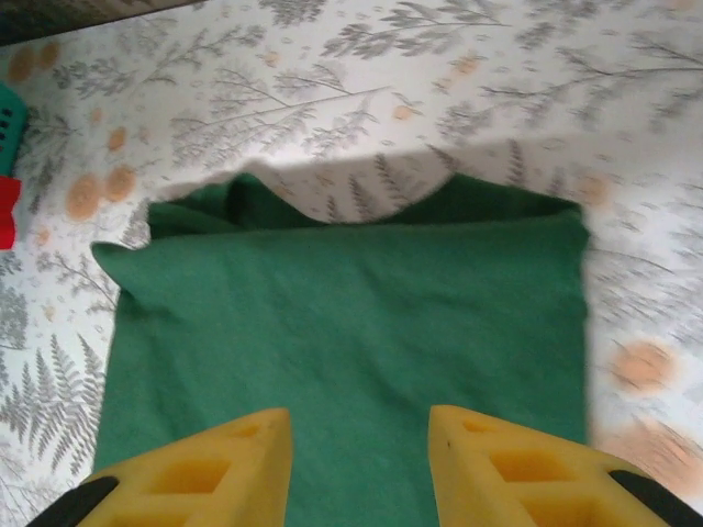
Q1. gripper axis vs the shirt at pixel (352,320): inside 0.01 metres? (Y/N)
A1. N

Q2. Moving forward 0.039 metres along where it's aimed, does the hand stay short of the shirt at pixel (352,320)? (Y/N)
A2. Y

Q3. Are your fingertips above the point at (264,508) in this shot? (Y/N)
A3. Y

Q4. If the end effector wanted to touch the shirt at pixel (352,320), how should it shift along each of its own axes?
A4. left 0.002 metres, then down 0.023 metres, then forward 0.080 metres

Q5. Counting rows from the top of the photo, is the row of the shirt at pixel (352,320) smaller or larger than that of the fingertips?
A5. smaller

